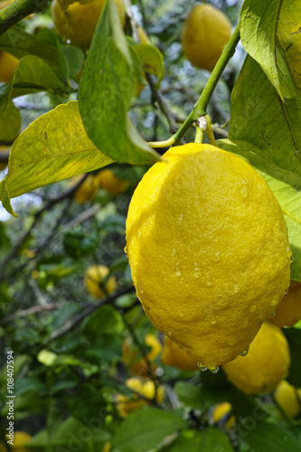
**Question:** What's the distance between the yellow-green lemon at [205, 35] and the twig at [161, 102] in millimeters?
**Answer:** Somewhere around 188 mm.

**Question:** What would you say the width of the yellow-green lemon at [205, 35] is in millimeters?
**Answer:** I'd estimate 55 mm.

